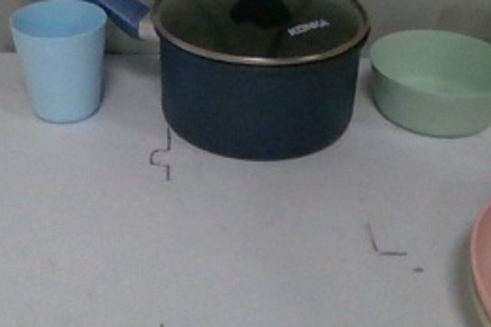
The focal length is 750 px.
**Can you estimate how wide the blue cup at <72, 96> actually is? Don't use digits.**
sixty-four millimetres

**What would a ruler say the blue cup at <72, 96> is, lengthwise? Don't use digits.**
one hundred one millimetres

